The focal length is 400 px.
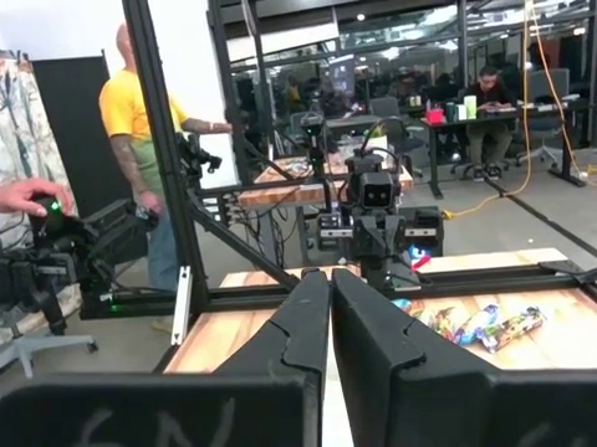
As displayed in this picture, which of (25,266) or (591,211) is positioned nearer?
(25,266)

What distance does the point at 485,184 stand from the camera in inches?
173.41

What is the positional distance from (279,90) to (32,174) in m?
2.685

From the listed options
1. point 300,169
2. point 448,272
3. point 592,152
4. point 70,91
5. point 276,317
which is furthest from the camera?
point 592,152

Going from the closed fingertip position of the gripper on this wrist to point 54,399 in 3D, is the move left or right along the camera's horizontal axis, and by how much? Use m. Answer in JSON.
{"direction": "left", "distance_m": 0.031}

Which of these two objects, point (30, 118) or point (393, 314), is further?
point (30, 118)

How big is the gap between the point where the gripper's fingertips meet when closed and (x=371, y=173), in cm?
52.1

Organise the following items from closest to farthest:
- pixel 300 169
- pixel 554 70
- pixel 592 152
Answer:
pixel 300 169 → pixel 554 70 → pixel 592 152

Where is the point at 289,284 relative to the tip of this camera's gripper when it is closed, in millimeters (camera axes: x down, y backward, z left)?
(102, -684, 29)

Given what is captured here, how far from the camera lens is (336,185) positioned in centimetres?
177.6

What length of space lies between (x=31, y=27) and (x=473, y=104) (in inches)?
148.01

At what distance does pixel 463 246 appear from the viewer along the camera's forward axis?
3.009 m

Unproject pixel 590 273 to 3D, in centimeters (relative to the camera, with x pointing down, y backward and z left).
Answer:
(9.0, -71.5, -51.8)

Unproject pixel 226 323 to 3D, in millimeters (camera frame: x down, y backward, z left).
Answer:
(194, -788, 139)

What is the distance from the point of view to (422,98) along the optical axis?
440.4 cm

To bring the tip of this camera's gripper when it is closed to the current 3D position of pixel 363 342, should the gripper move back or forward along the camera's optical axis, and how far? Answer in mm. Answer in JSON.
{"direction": "back", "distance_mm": 34}

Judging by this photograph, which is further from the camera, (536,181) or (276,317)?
(536,181)

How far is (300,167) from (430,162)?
2.608 m

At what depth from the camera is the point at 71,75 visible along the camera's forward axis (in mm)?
3028

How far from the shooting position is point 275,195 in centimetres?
180.4

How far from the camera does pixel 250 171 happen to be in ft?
7.059

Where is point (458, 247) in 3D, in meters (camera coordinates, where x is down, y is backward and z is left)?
(0.180, -2.995, -1.180)

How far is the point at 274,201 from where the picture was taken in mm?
1812

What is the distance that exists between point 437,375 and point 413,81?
4.856m

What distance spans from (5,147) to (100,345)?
4.734ft

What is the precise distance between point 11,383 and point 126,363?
0.593m

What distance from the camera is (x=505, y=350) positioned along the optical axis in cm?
59.7
